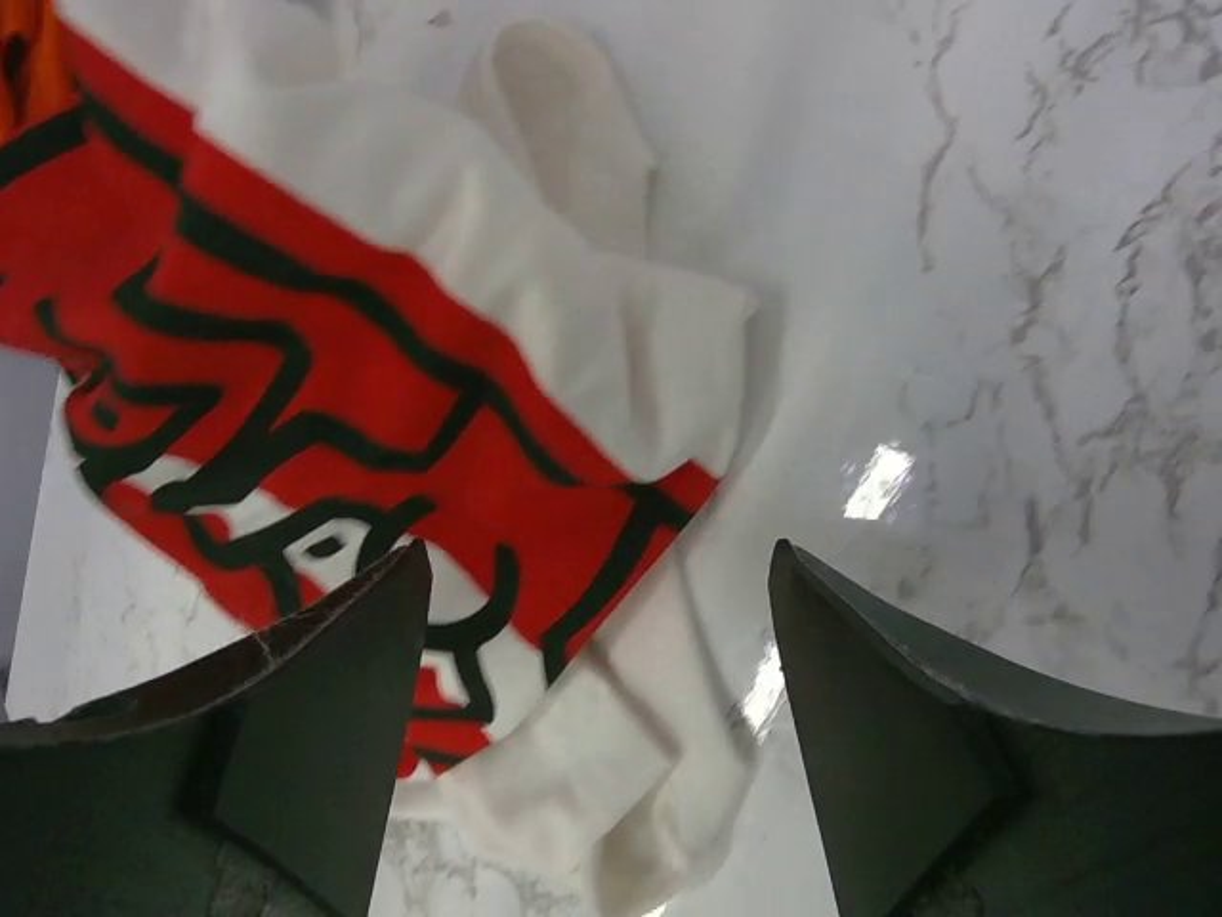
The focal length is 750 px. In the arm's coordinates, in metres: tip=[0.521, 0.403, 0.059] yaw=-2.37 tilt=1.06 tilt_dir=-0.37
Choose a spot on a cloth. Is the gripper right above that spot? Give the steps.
Cloth: pixel (350, 319)
Where the gripper would land: (704, 552)
Offset right in the picture ≈ -0.040 m
Offset up in the picture ≈ 0.050 m
Picture right, in the arm's axes = (cos(yaw), sin(yaw)) = (cos(-2.37), sin(-2.37)) = (-0.717, -0.697)
Picture up, in the arm's axes = (-sin(yaw), cos(yaw)) = (0.697, -0.717)
Move = offset right * picture right + offset up * picture up = -0.040 * (-0.717, -0.697) + 0.050 * (0.697, -0.717) = (0.064, -0.008) m
Goal = tip + move = (0.521, 0.403) + (0.064, -0.008) = (0.585, 0.395) m
Distance to move = sqrt(0.064^2 + (-0.008)^2) = 0.064 m
Lined up (within 0.02 m)? 0.064 >= 0.02, so no
